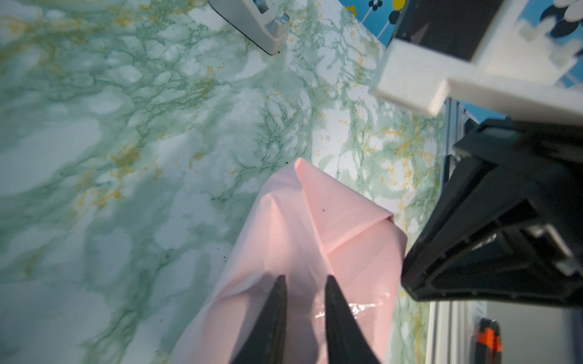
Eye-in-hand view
For this image, determine the depth of the spot at 249,16. (Unit: inches)
Answer:
11.5
Tell me the distance from the camera to the spot at 310,195. (Unit: inches)
Answer:
4.8
how far is it the spot at 249,16 to the spot at 167,78
(Unit: inches)
Answer:
5.6
Find out if the spot at 373,112 is farther than 30 inches from the camera
Answer:
nope
